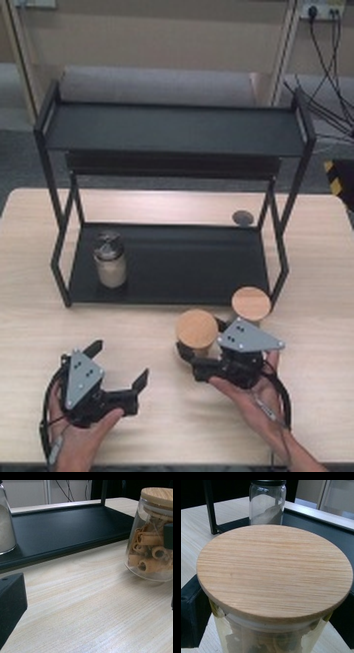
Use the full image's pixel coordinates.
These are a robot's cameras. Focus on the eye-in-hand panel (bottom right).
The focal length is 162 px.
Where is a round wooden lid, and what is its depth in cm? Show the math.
Pixel: (275, 571)
Edge pixels: (197, 574), (352, 574)
Span in the image = 352 − 197 = 155 px
Physical span ≈ 6.2 cm
Distance = focal length × physical span / span in the image = 162 × 6.2 / 155 = 6.5 cm
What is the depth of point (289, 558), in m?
0.073
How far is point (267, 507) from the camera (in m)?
0.238
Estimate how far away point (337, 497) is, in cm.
142.8
